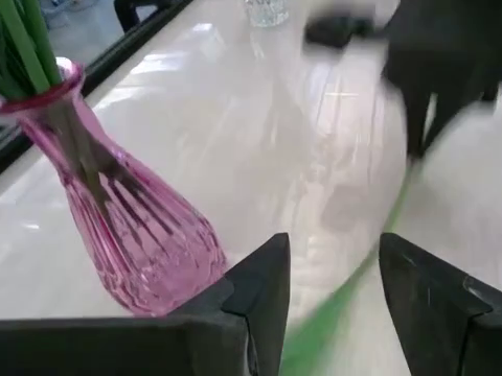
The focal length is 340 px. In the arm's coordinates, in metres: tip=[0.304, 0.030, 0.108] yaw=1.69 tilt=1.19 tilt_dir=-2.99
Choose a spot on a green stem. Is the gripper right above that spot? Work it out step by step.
Green stem: at (368, 265)
Spot straight below the gripper: (337, 372)
Error right in the picture: about 0.025 m
Error up in the picture: about 0.063 m
Picture right, in the arm's axes = (cos(yaw), sin(yaw)) = (cos(1.69), sin(1.69)) = (-0.119, 0.993)
Picture up, in the arm's axes = (-sin(yaw), cos(yaw)) = (-0.993, -0.119)
Move = error right * picture right + error up * picture up = 0.025 * (-0.119, 0.993) + 0.063 * (-0.993, -0.119) = (-0.066, 0.017) m
Goal = tip + move = (0.304, 0.030) + (-0.066, 0.017) = (0.238, 0.047) m
Length of the move = sqrt((-0.066)^2 + 0.017^2) = 0.068 m
Lined up (within 0.02 m)? 0.068 >= 0.02, so no
